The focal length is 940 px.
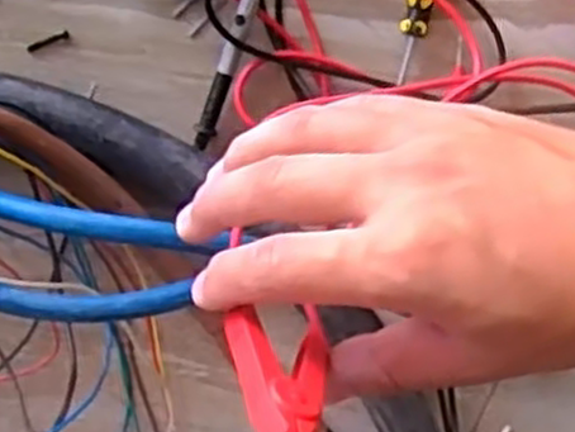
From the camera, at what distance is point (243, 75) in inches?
18.64

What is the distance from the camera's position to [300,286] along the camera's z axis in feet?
0.89

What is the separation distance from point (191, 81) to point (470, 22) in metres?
0.14

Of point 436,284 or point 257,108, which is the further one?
point 257,108

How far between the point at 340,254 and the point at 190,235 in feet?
0.24

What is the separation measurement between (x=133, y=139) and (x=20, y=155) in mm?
55

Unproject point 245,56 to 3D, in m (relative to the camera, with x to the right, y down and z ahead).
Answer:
(-0.021, -0.080, 0.474)

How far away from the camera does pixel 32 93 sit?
1.466ft

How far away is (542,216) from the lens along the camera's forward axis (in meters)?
0.26

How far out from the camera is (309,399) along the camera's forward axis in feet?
0.88

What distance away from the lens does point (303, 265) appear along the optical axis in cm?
27.1

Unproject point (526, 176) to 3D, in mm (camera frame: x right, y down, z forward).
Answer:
(67, -11, 268)

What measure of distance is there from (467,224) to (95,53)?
28.0 cm

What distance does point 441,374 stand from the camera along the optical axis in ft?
0.97

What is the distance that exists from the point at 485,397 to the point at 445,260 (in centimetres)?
28.5

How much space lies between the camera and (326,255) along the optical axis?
0.27 meters

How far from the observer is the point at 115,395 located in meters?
0.50

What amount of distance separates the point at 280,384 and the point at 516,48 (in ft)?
0.95

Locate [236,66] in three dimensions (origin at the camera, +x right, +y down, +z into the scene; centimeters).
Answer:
(-2.6, -7.5, 47.3)
